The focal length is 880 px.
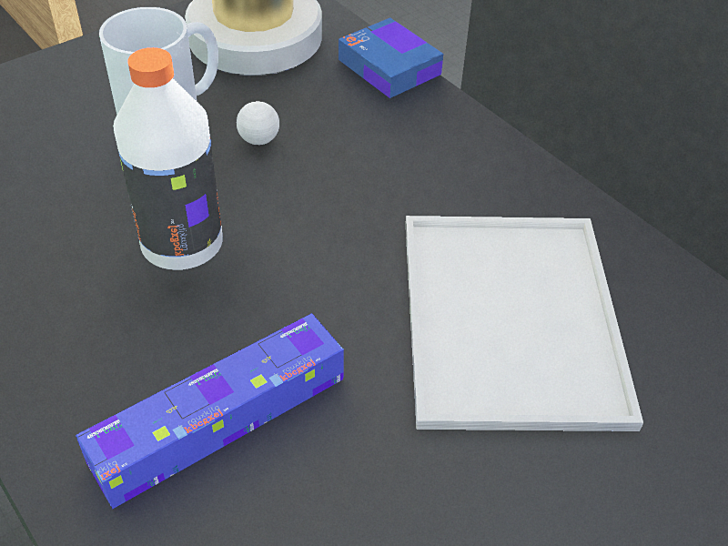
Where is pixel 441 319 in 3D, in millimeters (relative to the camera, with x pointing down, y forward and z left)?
(36, 687, -61)

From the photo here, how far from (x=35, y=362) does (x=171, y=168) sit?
6.93 inches

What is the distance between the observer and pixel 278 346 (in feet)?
2.04

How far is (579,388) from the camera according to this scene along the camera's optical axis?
0.65m

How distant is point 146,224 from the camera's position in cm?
68.8

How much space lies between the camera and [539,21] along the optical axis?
124.7cm

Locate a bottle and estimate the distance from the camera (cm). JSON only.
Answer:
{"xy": [167, 166], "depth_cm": 64.1}

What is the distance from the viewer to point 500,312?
0.69 m

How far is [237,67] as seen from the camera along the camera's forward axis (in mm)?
897

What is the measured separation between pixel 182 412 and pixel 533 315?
0.28 m

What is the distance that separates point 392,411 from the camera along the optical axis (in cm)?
63.2

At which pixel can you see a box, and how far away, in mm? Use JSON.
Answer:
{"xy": [210, 409], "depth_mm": 585}

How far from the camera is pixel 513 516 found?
1.898ft

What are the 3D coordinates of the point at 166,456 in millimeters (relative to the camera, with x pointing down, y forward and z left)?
(119, 573, 128)

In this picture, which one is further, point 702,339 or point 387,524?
point 702,339

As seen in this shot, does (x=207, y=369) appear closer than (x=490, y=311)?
Yes

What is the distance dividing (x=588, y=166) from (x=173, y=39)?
27.91 inches

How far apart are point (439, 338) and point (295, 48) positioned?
38.0cm

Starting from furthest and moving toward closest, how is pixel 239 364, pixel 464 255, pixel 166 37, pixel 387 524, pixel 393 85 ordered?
pixel 393 85
pixel 166 37
pixel 464 255
pixel 239 364
pixel 387 524
